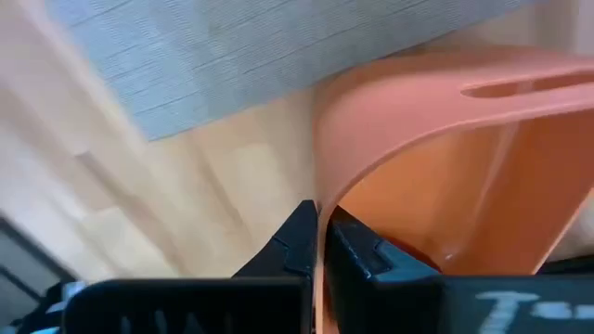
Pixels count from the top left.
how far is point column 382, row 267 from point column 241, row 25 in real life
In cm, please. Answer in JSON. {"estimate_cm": 14.8}
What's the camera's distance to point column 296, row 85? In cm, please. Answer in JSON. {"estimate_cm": 17.9}
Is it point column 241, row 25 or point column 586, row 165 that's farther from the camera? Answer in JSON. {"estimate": "point column 241, row 25"}
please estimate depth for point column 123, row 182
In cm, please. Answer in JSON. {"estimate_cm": 22.9}
